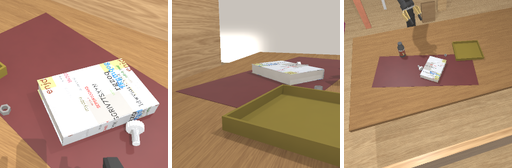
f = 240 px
Need depth of the book @ (94,99) from the camera.
Options: 7.4 inches | 15.5 inches
15.5 inches

dist the bolt @ (135,130) to the book @ (94,99)?
Options: 3.2 inches | 1.5 inches
3.2 inches

Say the depth of the nut @ (4,111).
Options: 14.9 inches | 7.0 inches | 31.8 inches
14.9 inches

Need depth of the bolt @ (135,130) from the camera.
Options: 10.4 inches | 14.6 inches
14.6 inches

